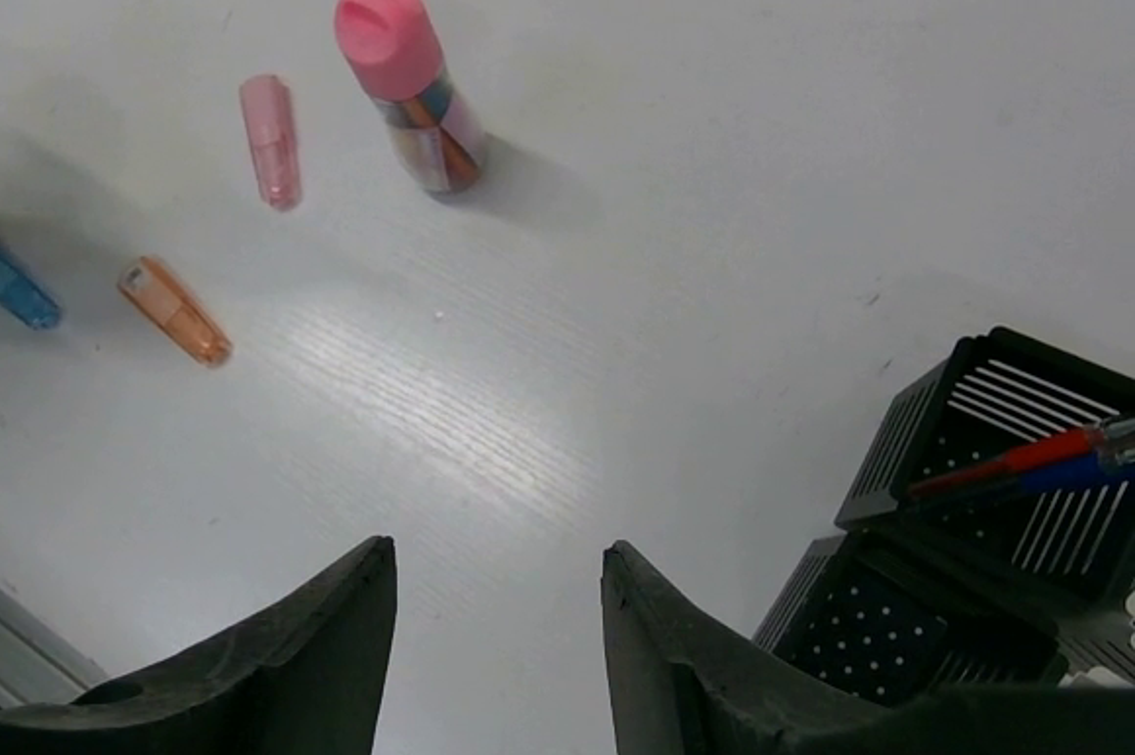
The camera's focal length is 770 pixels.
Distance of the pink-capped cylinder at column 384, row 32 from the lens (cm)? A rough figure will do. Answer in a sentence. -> The pink-capped cylinder at column 384, row 32 is at a depth of 33cm.
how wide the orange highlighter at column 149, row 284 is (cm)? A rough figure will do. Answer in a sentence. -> For the orange highlighter at column 149, row 284, the width is 3cm.
